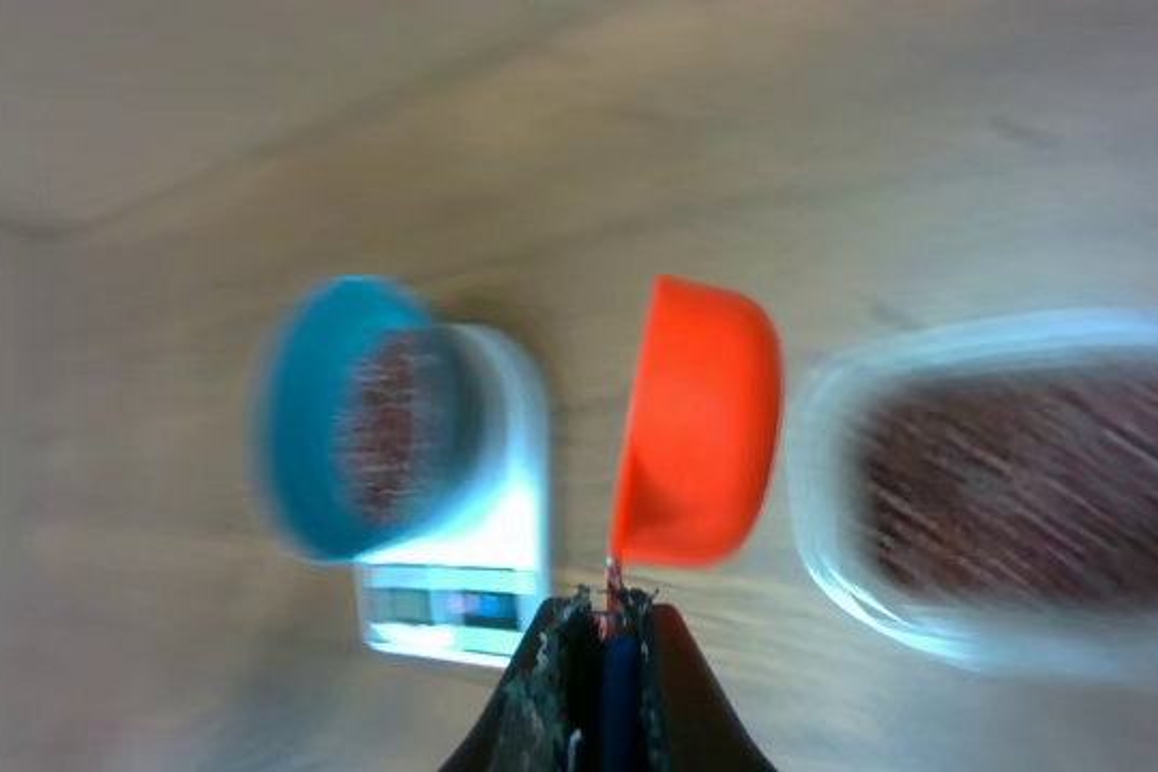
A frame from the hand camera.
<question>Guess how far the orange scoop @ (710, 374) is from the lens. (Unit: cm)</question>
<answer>13</answer>
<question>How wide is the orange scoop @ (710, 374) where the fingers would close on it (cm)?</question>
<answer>3</answer>
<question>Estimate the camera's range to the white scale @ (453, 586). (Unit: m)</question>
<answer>0.45</answer>
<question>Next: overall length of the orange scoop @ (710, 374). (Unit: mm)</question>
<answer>54</answer>
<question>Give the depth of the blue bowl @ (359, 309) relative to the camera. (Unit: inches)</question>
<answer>17</answer>
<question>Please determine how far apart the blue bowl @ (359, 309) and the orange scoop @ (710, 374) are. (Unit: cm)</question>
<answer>37</answer>
